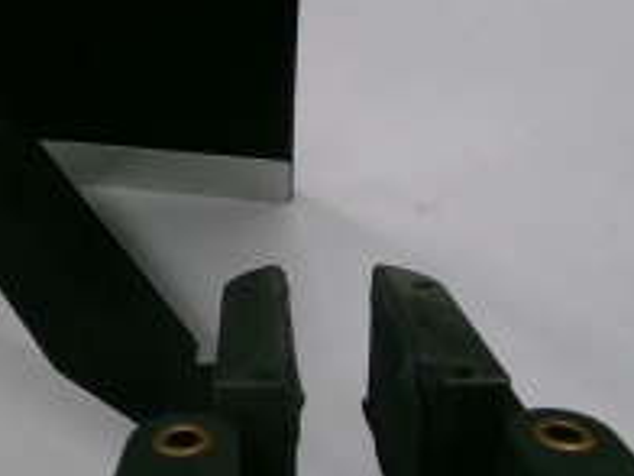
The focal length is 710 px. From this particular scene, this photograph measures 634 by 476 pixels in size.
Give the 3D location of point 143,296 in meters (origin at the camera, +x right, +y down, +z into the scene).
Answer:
(-0.046, 0.015, 0.181)

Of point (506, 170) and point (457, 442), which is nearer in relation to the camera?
point (457, 442)

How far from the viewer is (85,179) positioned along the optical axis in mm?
236

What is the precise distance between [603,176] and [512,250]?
0.174 ft

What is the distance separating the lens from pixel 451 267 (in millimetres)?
236

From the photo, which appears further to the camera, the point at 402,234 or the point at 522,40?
the point at 522,40

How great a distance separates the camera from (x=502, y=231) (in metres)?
0.25

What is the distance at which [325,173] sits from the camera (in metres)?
0.25

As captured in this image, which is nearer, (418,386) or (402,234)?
(418,386)

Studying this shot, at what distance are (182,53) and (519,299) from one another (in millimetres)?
130

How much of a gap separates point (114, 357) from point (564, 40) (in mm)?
235

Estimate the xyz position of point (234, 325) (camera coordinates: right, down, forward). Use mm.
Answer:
(-11, 11, 88)

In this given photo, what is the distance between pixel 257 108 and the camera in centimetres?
19.9

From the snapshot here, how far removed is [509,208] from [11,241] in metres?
0.17

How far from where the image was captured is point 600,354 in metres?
0.22

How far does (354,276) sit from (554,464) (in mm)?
164

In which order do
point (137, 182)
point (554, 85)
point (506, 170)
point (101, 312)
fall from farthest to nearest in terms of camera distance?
point (554, 85), point (506, 170), point (137, 182), point (101, 312)

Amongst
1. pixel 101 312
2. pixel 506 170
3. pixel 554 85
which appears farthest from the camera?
pixel 554 85

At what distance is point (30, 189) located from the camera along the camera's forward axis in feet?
0.55

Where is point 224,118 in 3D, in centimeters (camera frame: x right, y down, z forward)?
(-2.7, -3.4, 20.4)

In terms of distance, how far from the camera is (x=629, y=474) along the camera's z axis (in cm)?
6.4

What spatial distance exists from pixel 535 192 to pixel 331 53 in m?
0.10

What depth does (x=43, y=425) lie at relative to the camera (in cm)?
18.9
